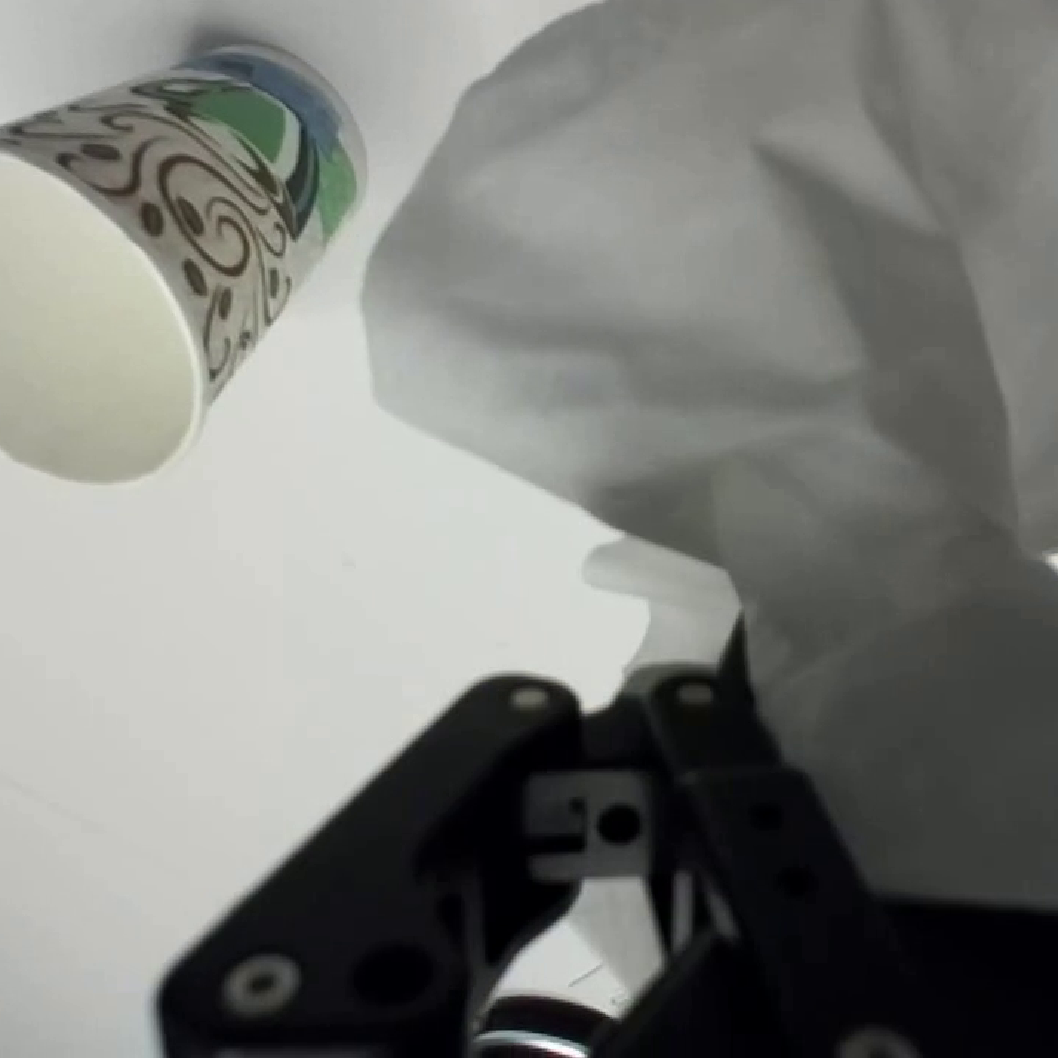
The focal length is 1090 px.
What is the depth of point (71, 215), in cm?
23.1
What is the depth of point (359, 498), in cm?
41.0
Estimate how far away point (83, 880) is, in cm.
70.4
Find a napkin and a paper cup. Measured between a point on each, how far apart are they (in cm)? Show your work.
Napkin: pixel (799, 289), depth ≈ 14.3 cm
Paper cup: pixel (88, 245), depth ≈ 23.5 cm
Gap across the image ≈ 14.0 cm
Depth gap = 23.5 − 14.3 = 9.2 cm
Total distance = √(gap across the image² + depth gap²) = √(14.0² + 9.2²) = 16.8 cm
